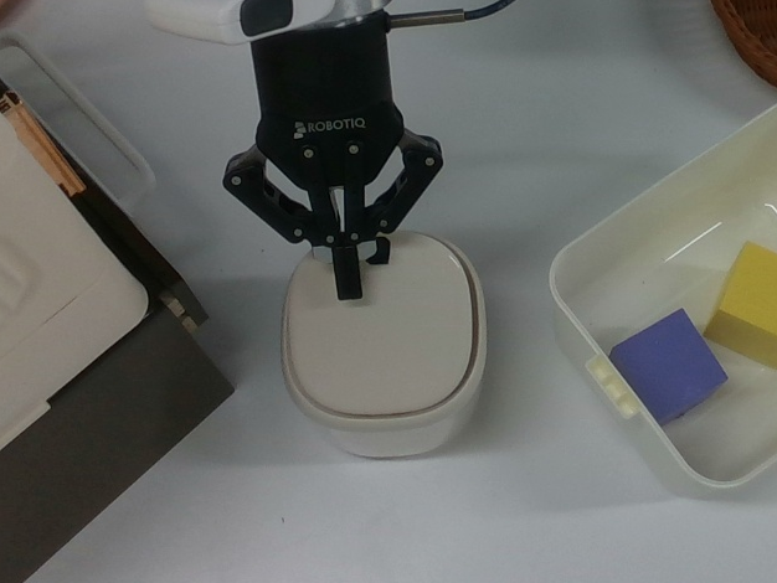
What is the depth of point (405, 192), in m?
0.645
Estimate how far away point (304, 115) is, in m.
0.596
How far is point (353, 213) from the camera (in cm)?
64.6
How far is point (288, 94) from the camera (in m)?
0.593
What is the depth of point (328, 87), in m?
0.591
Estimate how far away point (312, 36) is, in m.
0.589
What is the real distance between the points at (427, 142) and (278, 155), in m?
0.086
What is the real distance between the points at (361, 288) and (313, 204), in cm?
6.8
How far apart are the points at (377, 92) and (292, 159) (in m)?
0.066
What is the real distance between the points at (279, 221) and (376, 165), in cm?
6.6
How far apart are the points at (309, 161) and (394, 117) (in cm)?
5.4
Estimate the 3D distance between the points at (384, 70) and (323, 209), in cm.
9.0
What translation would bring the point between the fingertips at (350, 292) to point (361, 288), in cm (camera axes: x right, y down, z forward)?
0.8, -0.3, -0.8
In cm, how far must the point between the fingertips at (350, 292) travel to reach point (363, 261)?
2.7
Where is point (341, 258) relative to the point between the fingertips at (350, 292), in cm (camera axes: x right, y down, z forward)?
-0.2, -2.2, -2.0
